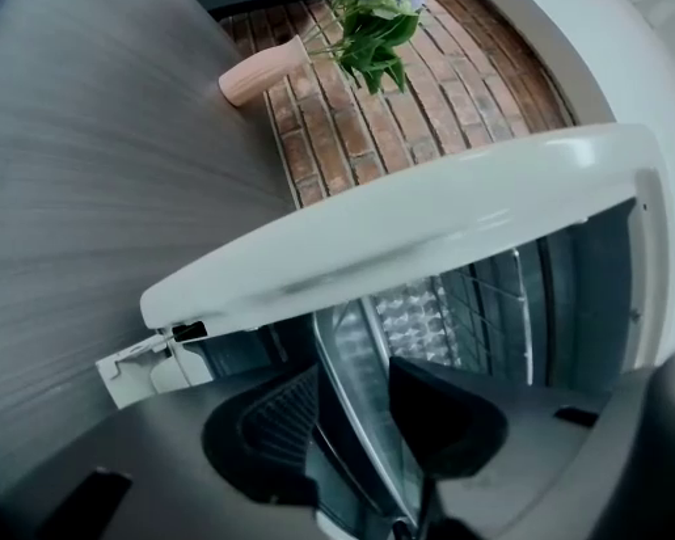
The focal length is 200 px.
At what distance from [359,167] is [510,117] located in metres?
0.356

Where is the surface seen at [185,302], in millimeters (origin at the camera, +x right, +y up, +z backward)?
(-59, -13, -66)

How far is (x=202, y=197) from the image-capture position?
15.7cm

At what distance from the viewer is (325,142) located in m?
0.351

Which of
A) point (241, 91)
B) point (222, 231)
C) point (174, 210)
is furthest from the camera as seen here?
point (241, 91)

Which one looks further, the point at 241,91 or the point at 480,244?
the point at 241,91

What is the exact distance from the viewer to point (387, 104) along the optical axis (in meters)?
0.315

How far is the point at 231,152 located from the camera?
20.9cm

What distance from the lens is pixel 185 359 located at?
78 mm

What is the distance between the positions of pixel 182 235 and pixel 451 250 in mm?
173

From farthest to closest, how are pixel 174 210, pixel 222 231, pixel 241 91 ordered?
pixel 241 91, pixel 222 231, pixel 174 210

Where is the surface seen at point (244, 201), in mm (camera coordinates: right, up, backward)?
(-112, 82, -219)

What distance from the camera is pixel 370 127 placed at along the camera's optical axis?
0.330m

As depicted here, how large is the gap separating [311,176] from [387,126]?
0.181 metres

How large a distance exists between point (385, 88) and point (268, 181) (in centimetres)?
31.4

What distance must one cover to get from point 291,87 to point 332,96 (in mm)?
105

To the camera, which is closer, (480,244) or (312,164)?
(480,244)

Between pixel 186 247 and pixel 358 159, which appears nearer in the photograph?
pixel 186 247

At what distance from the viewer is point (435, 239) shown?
0.155 ft

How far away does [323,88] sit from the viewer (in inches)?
13.06

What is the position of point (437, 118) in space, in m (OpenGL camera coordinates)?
(0.193, 0.299, -0.301)

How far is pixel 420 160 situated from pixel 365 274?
1.219 ft

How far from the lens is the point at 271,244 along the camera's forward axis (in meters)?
0.054
